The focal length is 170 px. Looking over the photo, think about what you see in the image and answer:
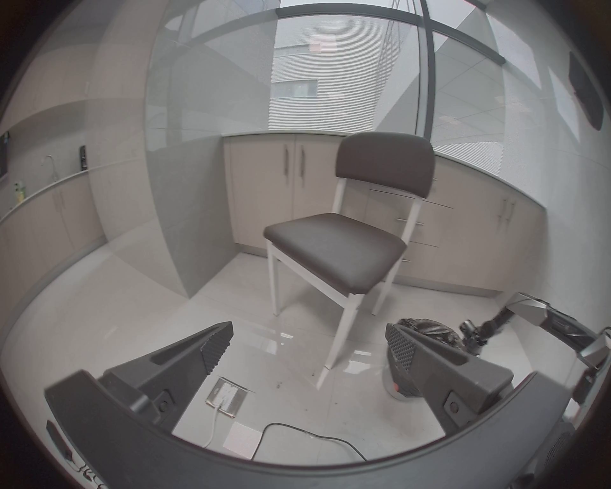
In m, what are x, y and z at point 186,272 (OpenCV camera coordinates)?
(-0.596, 0.139, 0.702)

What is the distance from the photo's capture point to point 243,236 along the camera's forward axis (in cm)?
103.2

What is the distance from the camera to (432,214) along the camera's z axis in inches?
26.95

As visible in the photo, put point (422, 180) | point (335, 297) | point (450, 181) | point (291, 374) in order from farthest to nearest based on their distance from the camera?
point (450, 181) → point (291, 374) → point (422, 180) → point (335, 297)

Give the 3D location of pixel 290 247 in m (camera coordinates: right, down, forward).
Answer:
(-0.040, 0.008, 0.439)

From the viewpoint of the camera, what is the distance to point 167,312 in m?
0.64

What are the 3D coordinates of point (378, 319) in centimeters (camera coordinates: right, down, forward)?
(37.0, 37.8, 74.7)

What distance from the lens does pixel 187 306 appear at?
69.9 centimetres

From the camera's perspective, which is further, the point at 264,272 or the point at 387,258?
the point at 264,272

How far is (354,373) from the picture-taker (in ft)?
1.69

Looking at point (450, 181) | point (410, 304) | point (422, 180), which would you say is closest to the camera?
point (422, 180)

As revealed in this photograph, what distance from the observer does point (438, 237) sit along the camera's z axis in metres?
0.72

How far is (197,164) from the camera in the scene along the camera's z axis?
2.086ft

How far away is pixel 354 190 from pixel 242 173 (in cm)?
60.2

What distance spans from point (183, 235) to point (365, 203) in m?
0.88

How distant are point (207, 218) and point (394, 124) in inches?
53.45

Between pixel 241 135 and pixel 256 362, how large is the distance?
3.421 feet

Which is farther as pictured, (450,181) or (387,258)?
(450,181)

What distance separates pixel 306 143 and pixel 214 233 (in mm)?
687

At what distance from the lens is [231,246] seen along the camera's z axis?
1.05m

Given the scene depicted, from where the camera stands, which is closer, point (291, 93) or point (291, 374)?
point (291, 374)

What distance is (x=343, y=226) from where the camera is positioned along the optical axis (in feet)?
1.91

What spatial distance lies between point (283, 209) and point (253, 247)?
1.325 feet
